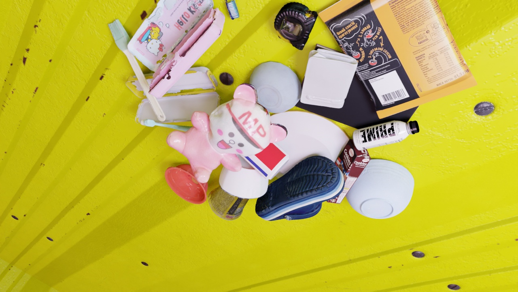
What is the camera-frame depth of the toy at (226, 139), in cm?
72.0
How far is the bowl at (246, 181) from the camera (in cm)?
84.5
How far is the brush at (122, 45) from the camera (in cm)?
75.9
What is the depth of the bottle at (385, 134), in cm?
69.3
